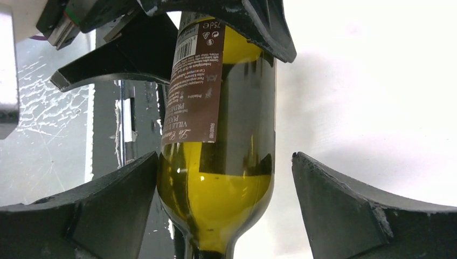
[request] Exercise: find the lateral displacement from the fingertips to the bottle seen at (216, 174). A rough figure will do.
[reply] 4 millimeters to the left
